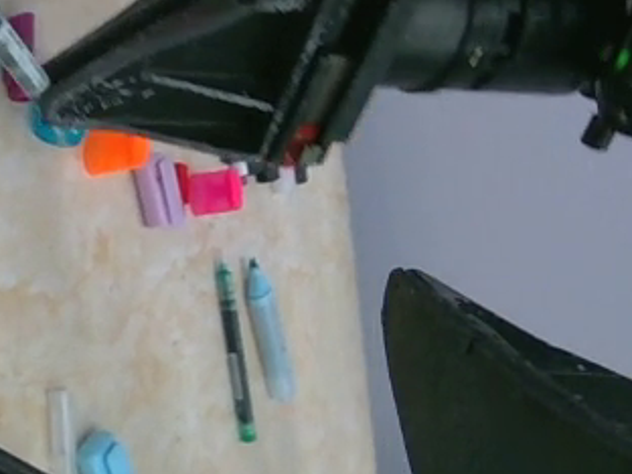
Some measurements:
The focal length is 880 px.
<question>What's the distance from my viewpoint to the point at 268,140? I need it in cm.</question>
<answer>31.0cm</answer>
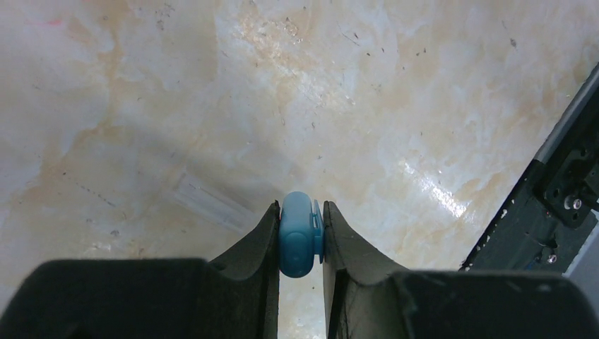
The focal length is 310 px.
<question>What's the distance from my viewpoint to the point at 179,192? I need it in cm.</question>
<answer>14.9cm</answer>
